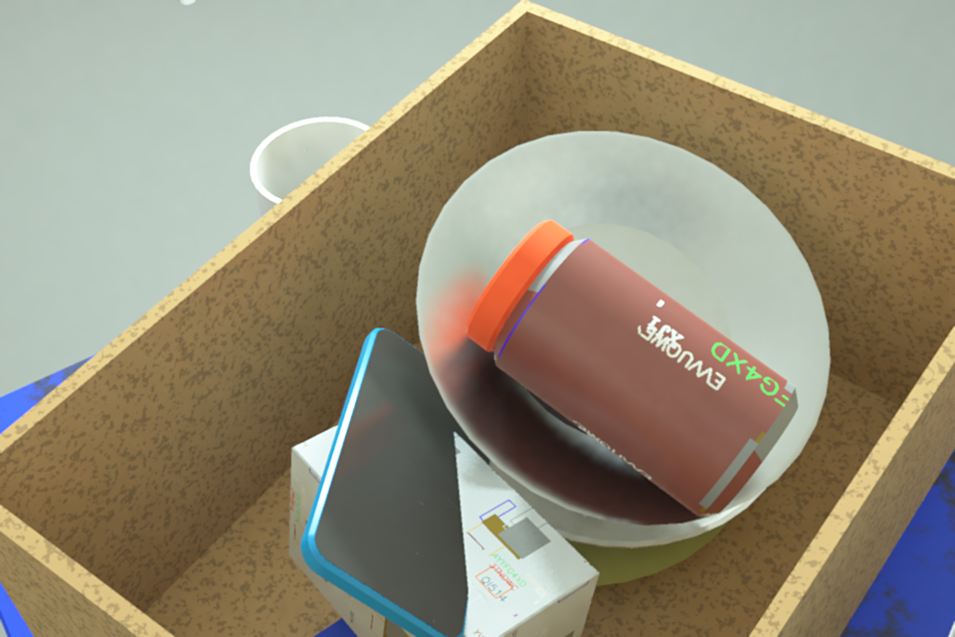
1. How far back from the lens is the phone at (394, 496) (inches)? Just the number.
20.4
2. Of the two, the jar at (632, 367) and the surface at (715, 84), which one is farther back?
surface at (715, 84)
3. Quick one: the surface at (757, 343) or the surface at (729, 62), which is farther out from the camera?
surface at (729, 62)
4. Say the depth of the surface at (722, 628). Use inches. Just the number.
25.0
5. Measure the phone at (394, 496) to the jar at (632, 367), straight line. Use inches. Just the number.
4.3
